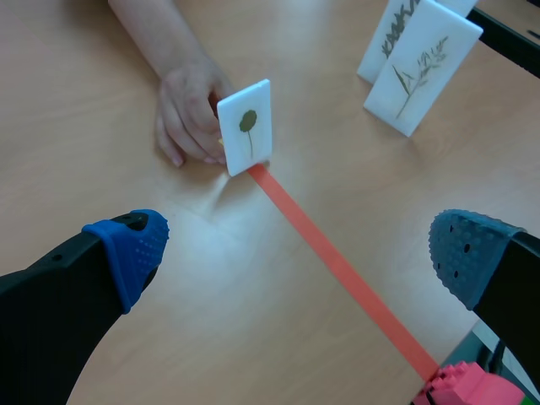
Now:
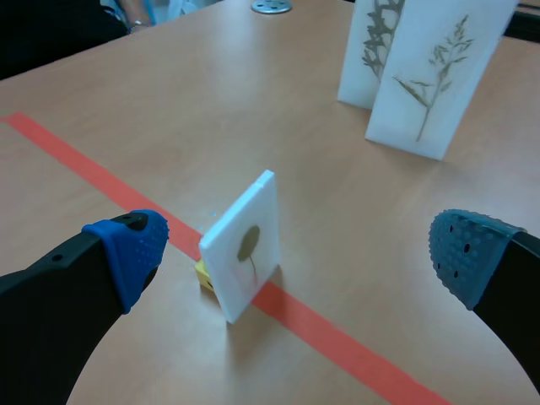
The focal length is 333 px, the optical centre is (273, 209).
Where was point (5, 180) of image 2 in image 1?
[107, 54]
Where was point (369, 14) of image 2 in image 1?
[395, 14]
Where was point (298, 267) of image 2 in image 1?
[283, 165]
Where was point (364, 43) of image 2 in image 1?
[386, 35]
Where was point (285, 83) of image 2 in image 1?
[323, 48]
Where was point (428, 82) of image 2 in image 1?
[413, 76]
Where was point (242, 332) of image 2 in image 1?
[237, 186]
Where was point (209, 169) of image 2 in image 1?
hidden
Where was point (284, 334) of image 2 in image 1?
[261, 194]
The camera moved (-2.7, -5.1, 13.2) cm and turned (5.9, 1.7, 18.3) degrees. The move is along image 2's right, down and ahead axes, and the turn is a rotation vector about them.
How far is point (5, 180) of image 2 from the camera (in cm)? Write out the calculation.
In image 1: (107, 54)
Lens distortion: small
With the camera's turn undone = (107, 54) rotated by (-5.9, -1.7, -18.3) degrees = (66, 151)
Disparity in x = 66 - 5 = 61 px
Pixels from centre = 66 - 273 = -207 px
Depth = (focal length * move right - pixels from centre * move ahead) / disparity = (333 * (-2.7) - (-207) * 13.2) / 61 = (-899.1 - (-2732.4)) / 61 = 1833.3 / 61 = 30.1 cm
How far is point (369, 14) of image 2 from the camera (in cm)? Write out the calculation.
In image 1: (395, 14)
Lens distortion: small
With the camera's turn undone = (395, 14) rotated by (-5.9, -1.7, -18.3) degrees = (320, 34)
Disparity in x = 320 - 369 = -49 px
Pixels from centre = 320 - 273 = 47 px
Depth = (focal length * move right - pixels from centre * move ahead) / disparity = (333 * (-2.7) - 47 * 13.2) / (-49) = (-899.1 - 620.4) / (-49) = -1519.5 / (-49) = 31.0 cm
